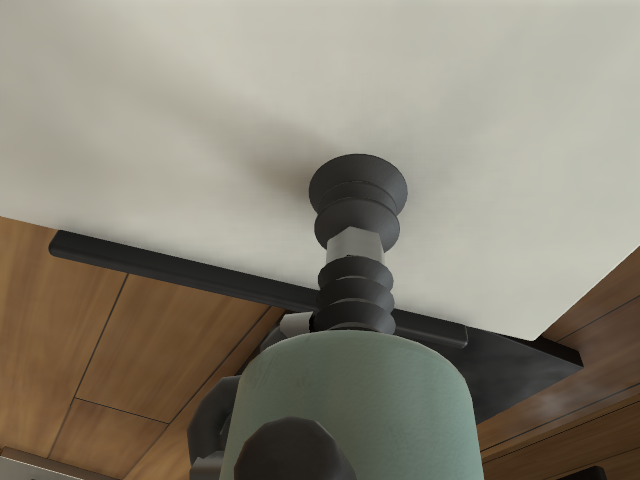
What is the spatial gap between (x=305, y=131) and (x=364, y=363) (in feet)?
0.201

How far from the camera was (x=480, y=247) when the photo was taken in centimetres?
13.4

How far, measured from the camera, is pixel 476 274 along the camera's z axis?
142mm

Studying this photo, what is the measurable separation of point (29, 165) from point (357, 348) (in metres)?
0.103

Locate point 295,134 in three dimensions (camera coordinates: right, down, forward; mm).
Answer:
(-6, -24, 112)

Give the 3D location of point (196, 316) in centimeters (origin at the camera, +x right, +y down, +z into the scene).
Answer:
(-12.4, 7.7, 48.9)

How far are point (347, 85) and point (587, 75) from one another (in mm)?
48

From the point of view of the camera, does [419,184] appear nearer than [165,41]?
No

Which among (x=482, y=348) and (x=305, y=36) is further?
(x=482, y=348)

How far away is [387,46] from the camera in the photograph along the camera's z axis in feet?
0.315

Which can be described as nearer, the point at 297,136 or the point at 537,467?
the point at 297,136

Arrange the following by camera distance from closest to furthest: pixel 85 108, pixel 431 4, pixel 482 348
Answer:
pixel 431 4
pixel 85 108
pixel 482 348

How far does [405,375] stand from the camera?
68mm

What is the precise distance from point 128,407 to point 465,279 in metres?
0.631

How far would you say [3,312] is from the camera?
509 millimetres

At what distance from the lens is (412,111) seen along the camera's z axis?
0.106 meters

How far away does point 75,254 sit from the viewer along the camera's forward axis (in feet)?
0.452

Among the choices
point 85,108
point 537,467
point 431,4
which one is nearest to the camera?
point 431,4

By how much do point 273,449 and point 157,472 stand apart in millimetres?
913

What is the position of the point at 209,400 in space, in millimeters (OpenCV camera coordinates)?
(-20, 29, 89)

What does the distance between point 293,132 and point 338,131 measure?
10mm

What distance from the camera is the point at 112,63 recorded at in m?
0.103

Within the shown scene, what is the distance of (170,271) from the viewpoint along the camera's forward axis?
0.142 m
